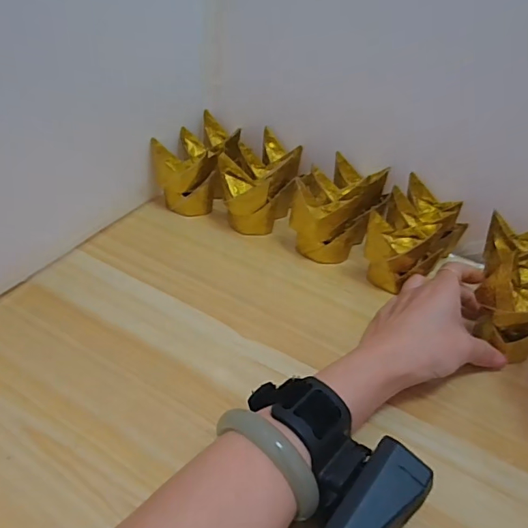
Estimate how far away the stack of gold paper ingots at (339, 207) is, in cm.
45.0
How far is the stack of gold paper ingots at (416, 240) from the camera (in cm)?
42.3
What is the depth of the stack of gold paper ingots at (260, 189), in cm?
48.0
